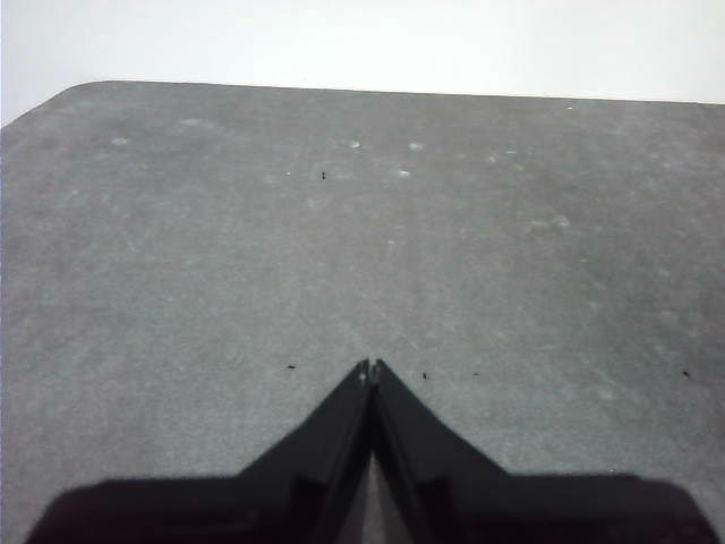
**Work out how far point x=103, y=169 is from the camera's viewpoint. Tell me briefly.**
I'd say 466 millimetres.

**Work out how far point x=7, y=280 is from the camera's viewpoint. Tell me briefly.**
I'd say 329 millimetres.

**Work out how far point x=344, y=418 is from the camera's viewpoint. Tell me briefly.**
I'd say 97 millimetres.

